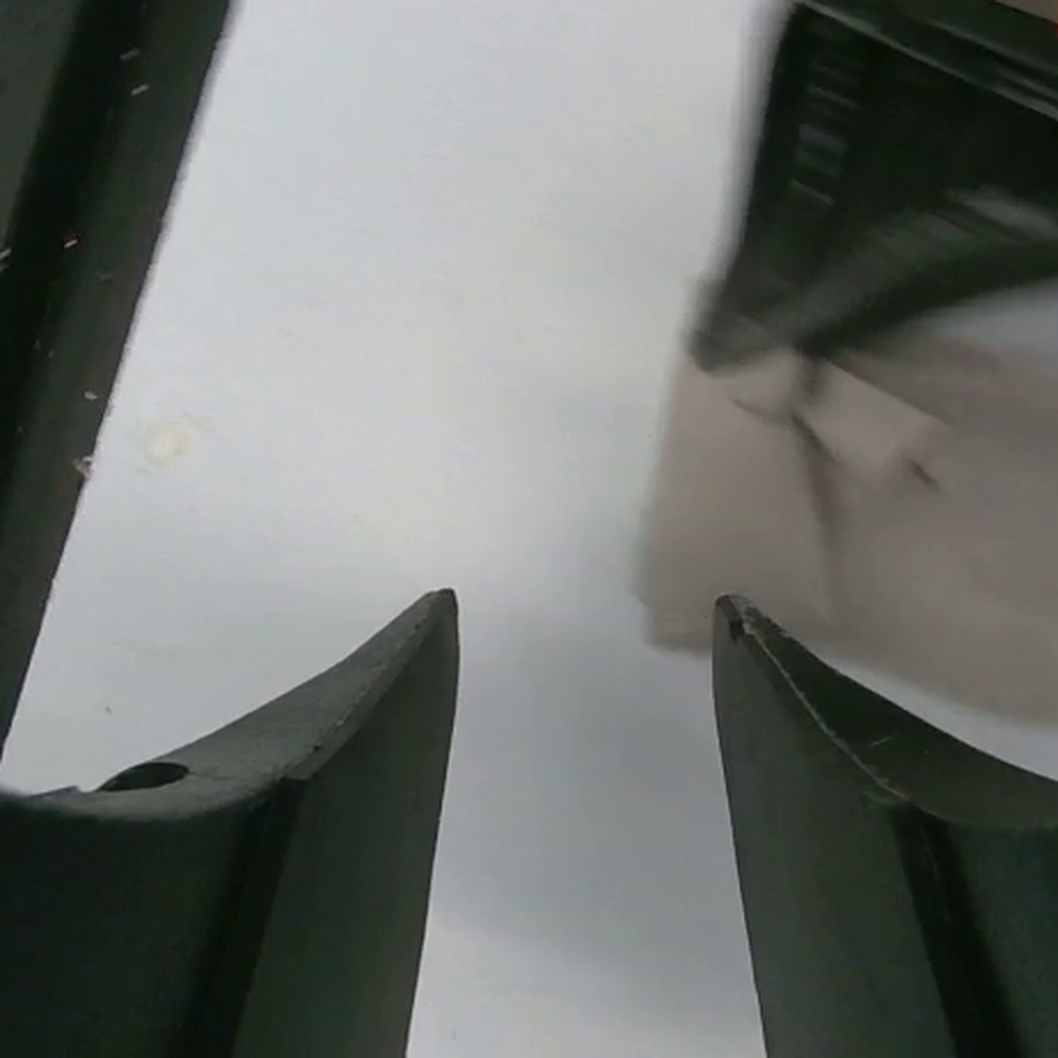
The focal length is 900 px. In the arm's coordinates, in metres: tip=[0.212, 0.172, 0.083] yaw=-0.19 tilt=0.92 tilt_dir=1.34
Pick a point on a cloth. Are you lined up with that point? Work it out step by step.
Cloth: at (949, 514)
Where the gripper would land if lowered vertically: (571, 592)
Offset right in the picture ~ 0.095 m
Offset up in the picture ~ 0.018 m
Picture right, in the arm's axes = (cos(yaw), sin(yaw)) = (cos(-0.19), sin(-0.19)) = (0.982, -0.189)
Picture up, in the arm's axes = (-sin(yaw), cos(yaw)) = (0.189, 0.982)
Move = offset right * picture right + offset up * picture up = 0.095 * (0.982, -0.189) + 0.018 * (0.189, 0.982) = (0.097, 0.000) m
New position = tip + move = (0.212, 0.172) + (0.097, 0.000) = (0.309, 0.172) m
Distance to move = sqrt(0.097**2 + 0.000**2) = 0.097 m
Lined up (within 0.02 m)? 0.097 >= 0.02, so no
